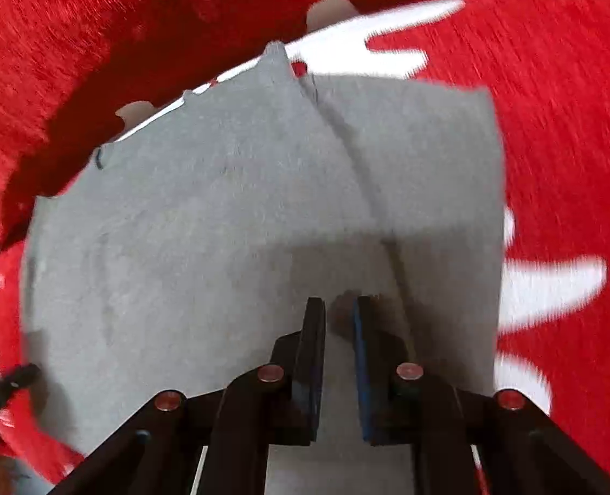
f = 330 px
| more distant of the spot at (207, 487) / the spot at (140, 386) | the spot at (140, 386) |
| viewer distance to the spot at (90, 198) | 236 mm |
| far object the spot at (480, 141) vs the spot at (173, 236) | the spot at (173, 236) |
| distance from camera to the spot at (586, 33) | 126 mm |
| 3D dist the spot at (90, 198) to the spot at (140, 386) | 158 mm |
